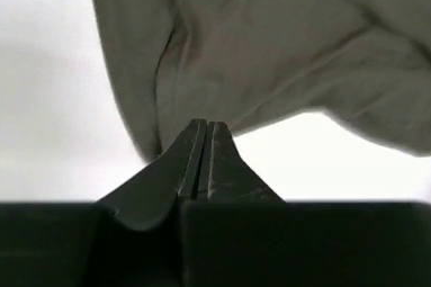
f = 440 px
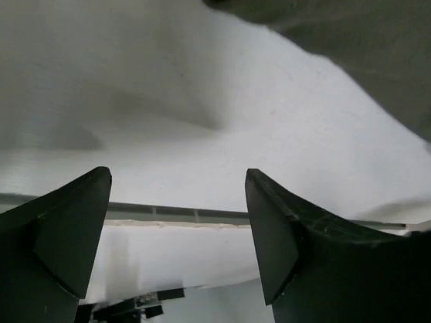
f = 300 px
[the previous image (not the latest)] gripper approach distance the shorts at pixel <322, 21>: 7.6 in.
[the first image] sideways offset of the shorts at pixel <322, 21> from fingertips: Right: 3.4 in.
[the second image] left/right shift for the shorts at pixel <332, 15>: Right: 2.3 in.
